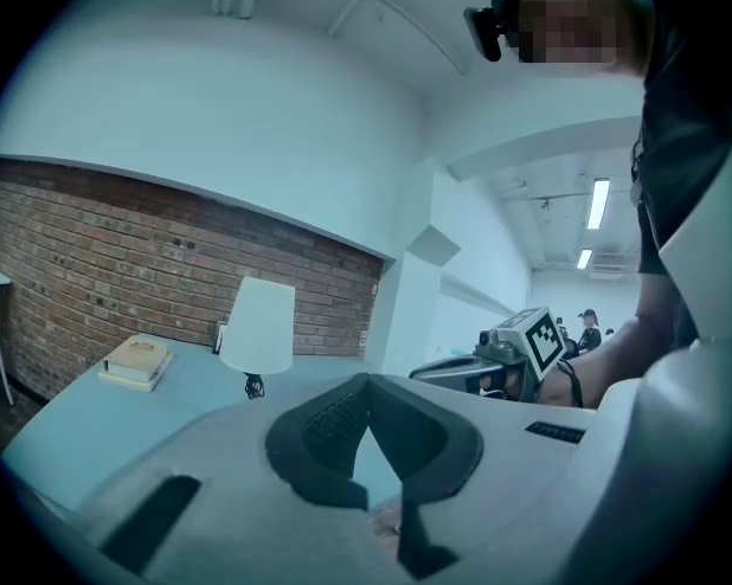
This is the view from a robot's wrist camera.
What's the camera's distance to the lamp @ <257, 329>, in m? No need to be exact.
Somewhere near 0.32 meters.
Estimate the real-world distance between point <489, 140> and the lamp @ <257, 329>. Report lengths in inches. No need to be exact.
The distance is about 58 inches.
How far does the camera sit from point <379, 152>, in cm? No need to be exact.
Looks like 97 centimeters.
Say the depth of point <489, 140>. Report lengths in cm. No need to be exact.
Close to 76 centimeters.
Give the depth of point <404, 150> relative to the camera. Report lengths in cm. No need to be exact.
Estimated at 109 centimeters.
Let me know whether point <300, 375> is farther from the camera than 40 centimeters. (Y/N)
Y
